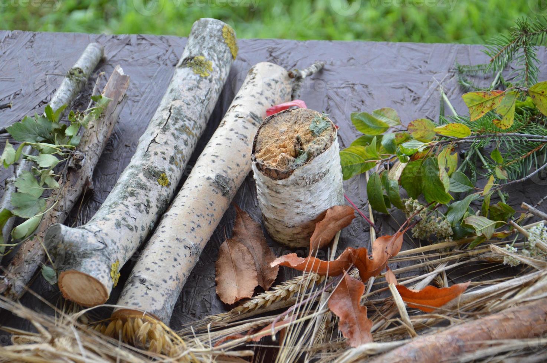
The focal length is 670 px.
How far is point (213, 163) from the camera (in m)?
0.689
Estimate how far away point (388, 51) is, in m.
0.882
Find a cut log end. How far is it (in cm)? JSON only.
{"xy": [291, 141], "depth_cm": 60.9}
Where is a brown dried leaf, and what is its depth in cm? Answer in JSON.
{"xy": [427, 293], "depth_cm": 56.5}
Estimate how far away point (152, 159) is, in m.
0.683
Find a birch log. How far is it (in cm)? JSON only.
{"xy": [146, 171], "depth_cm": 67.3}
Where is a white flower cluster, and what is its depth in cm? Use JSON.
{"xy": [426, 222], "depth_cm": 64.8}
